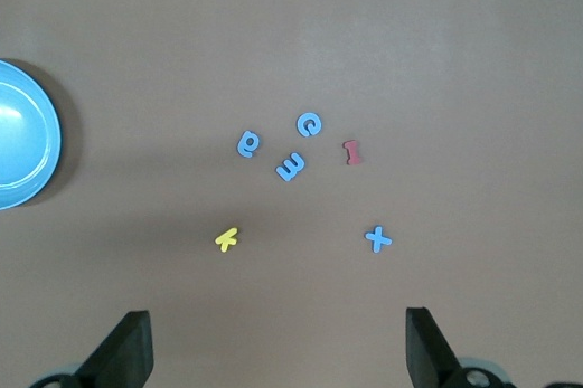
Query: fingertips to the dark red letter at pixel (354, 153) under 1000mm? True or false?
Result: true
Query: Fingertips to the yellow letter at pixel (226, 240): how far, in mm? Roughly is fine.
Result: 440
